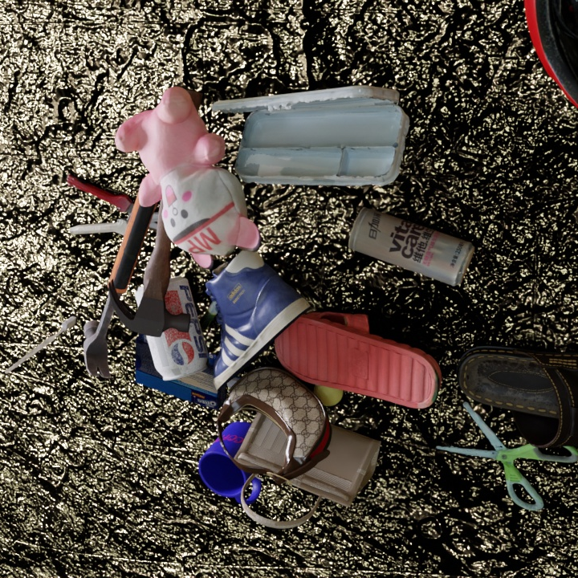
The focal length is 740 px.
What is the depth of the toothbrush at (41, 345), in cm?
112.6
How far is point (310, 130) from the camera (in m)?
0.76
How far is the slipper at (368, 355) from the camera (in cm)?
94.9
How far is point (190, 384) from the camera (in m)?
1.11
